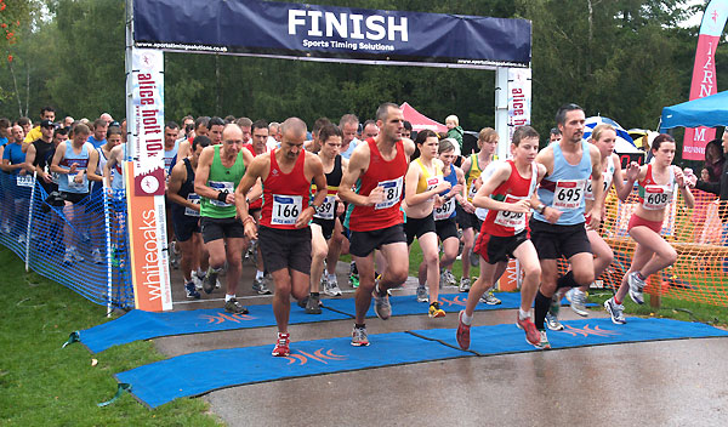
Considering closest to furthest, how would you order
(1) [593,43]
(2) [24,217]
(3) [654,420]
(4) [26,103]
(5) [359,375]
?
(3) [654,420], (5) [359,375], (2) [24,217], (1) [593,43], (4) [26,103]

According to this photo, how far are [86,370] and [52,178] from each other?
6.43 m

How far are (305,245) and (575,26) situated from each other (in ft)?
119

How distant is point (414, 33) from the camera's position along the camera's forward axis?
32.9 feet

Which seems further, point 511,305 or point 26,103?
point 26,103

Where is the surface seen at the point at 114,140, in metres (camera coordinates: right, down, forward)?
(-3.85, -1.13, 11.60)

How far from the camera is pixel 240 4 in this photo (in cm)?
898

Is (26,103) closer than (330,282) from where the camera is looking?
No

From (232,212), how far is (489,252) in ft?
10.6

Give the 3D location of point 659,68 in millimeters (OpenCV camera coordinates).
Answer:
(15535, -7624, 39500)

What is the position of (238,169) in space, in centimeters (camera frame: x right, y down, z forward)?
(-146, -51, 872)

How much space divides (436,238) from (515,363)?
2.35 metres

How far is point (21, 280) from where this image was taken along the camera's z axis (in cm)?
1121

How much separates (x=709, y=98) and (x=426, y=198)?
372 inches

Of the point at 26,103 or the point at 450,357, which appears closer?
the point at 450,357

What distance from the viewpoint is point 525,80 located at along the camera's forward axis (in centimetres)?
1074

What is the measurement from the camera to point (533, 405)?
5293 mm

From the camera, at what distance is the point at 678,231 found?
11.4 meters

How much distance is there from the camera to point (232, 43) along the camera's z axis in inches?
354

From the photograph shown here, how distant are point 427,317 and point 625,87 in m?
34.8

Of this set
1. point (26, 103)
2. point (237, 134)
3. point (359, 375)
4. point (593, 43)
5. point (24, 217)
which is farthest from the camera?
point (26, 103)

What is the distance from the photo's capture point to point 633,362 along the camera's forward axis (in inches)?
255

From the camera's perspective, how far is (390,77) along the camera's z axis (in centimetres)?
4528
